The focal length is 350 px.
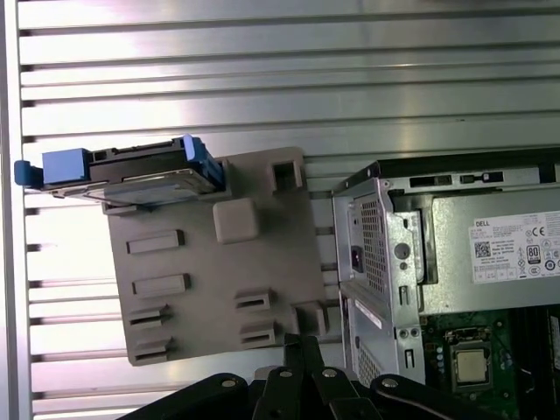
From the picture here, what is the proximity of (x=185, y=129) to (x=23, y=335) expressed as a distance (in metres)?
0.28

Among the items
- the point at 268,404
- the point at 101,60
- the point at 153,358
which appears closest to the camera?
the point at 268,404

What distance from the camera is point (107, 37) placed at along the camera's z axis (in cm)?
38.1

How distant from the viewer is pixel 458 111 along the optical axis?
38.8 cm

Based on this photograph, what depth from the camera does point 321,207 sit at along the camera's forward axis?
0.38m

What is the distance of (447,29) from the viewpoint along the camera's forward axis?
0.39 m

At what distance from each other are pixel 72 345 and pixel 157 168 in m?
0.27

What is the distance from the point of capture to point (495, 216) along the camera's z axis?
8.85 inches

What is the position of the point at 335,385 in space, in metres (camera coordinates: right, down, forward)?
(0.017, 0.052, 0.104)

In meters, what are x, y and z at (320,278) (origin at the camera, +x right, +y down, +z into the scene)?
(0.043, 0.069, 0.373)

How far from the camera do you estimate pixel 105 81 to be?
380mm

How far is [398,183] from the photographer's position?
21.4 centimetres

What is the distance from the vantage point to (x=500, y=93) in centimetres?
39.0

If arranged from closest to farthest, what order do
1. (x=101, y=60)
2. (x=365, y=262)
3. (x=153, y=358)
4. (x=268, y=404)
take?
(x=268, y=404) → (x=365, y=262) → (x=153, y=358) → (x=101, y=60)

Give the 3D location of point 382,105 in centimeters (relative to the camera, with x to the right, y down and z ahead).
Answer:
(11.5, -12.2, 38.7)

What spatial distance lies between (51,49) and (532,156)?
0.47 meters

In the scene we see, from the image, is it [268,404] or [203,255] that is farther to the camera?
[203,255]

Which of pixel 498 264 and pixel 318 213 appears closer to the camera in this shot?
pixel 498 264

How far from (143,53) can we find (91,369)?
0.35 metres

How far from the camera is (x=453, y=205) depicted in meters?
0.22

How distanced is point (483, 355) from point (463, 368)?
1.00 inches

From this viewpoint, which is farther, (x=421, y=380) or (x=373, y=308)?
(x=373, y=308)

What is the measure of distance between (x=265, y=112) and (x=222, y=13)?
4.81 inches
